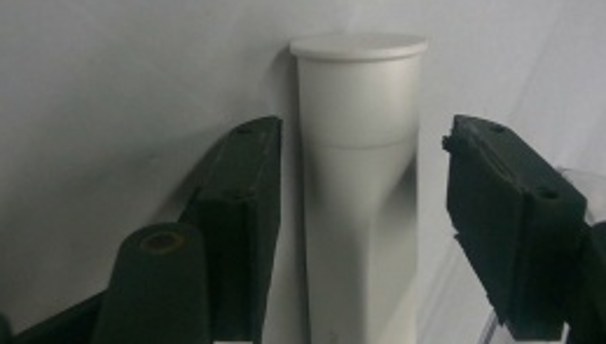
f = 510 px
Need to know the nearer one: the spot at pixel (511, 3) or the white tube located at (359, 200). the white tube located at (359, 200)
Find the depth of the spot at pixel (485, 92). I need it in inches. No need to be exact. 6 inches
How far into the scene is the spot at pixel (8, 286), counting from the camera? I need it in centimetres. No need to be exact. 8 centimetres
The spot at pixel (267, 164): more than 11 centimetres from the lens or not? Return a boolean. false
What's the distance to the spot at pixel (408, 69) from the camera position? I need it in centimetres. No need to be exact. 8 centimetres
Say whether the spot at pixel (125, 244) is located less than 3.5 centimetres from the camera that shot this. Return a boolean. false
